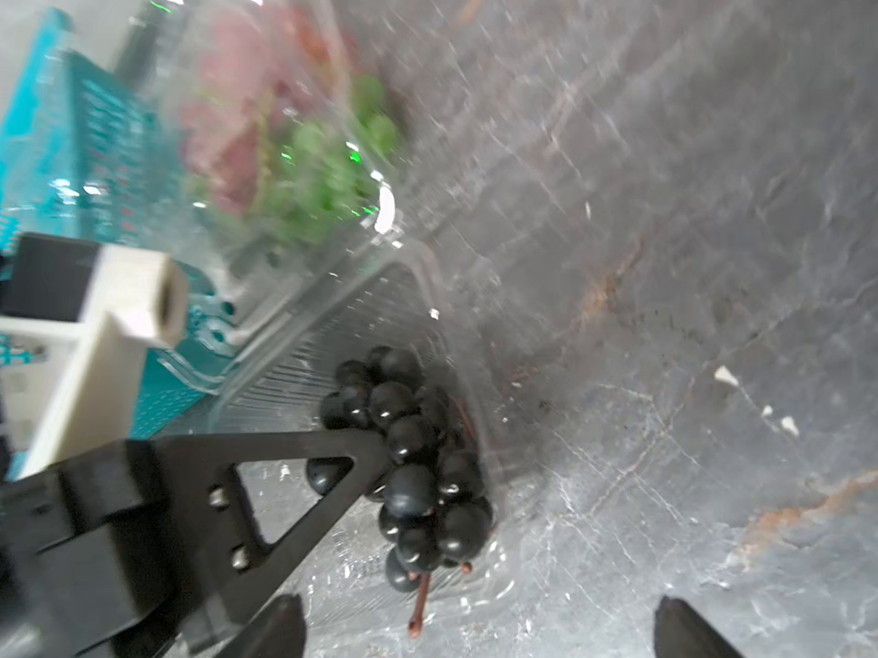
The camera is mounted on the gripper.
Query: sideways move needed to align with the container located at (376, 303)?
a. 6.6 centimetres left b. 6.6 centimetres right
Result: a
Query: What lateral correction lines the TCP up with the teal basket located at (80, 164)?
a. 23.5 centimetres left b. 23.5 centimetres right
Result: a
Query: How far to go forward till I'm level with the teal basket?
a. 14.8 centimetres b. 20.7 centimetres
Result: b
Query: Which direction along the image's vertical axis must the gripper shift to point at the teal basket?
a. down b. up
Result: b
Query: If the hand keeps moving straight where it points, how far until the fingertips are level with the container located at (376, 303)?
a. 67.6 centimetres b. 9.5 centimetres c. 18.3 centimetres d. 35.2 centimetres
Result: c
